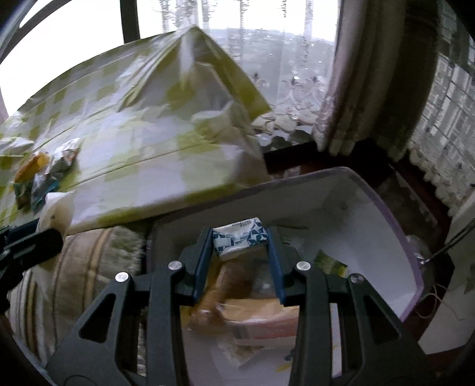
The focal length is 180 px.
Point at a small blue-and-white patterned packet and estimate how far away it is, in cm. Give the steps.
Pixel: (240, 239)
Opposite edges: (234, 222), (243, 249)
Size in pixels = √((243 - 234)² + (249 - 222)²) = 28 px
True size ≈ 1.9 cm
Distance from the camera = focal length × true size / size in pixels = 180 × 1.9 / 28 = 12.2 cm
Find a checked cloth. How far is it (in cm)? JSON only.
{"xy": [148, 142], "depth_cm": 24.6}
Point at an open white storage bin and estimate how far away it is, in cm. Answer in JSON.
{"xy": [356, 214], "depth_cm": 26.5}
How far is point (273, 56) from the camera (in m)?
0.715
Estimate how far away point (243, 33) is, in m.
0.568
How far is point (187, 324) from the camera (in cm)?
17.3
